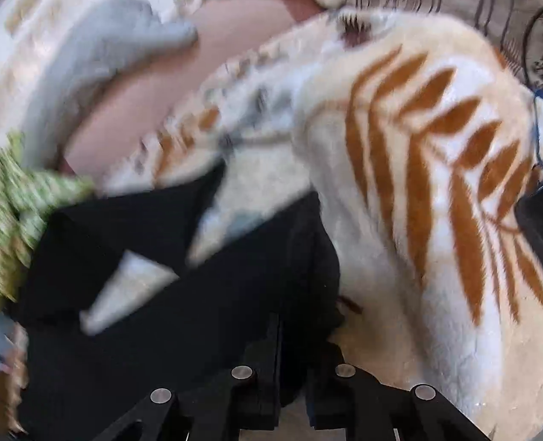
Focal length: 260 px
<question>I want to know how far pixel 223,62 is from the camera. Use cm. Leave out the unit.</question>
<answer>46</answer>
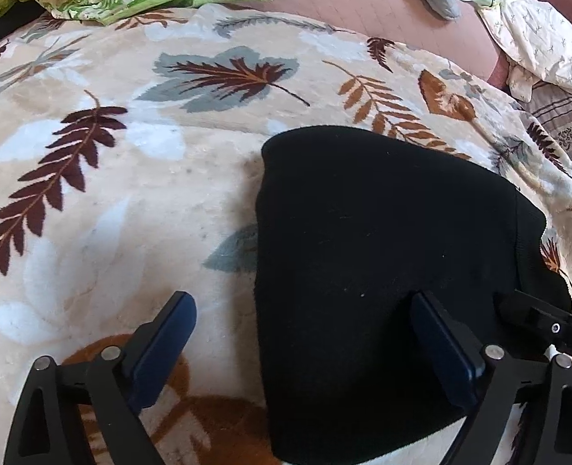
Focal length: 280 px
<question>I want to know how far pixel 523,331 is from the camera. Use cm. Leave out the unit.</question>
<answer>11</answer>
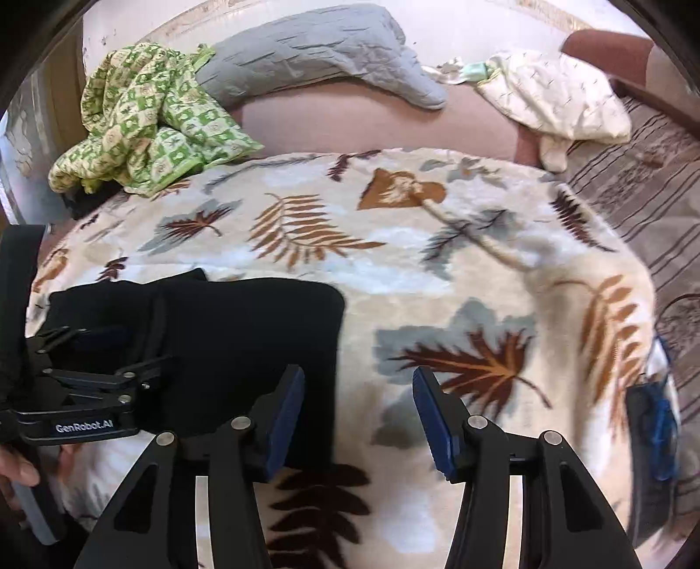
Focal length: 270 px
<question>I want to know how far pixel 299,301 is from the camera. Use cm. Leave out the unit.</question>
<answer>18</answer>
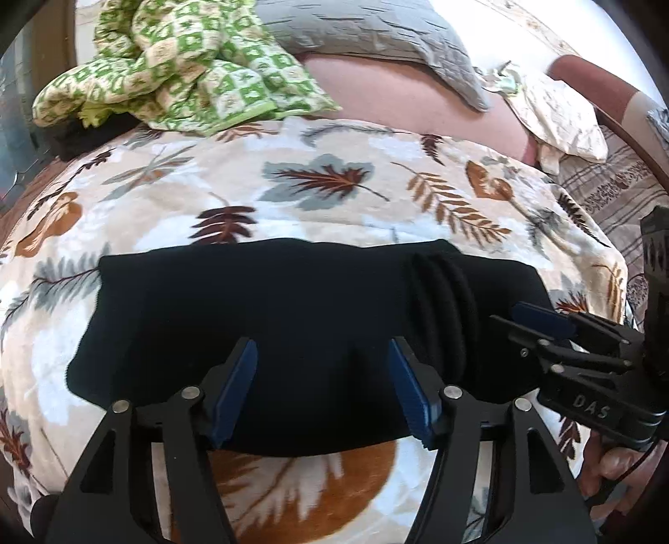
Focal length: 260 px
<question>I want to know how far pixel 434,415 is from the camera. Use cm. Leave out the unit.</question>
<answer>7</answer>
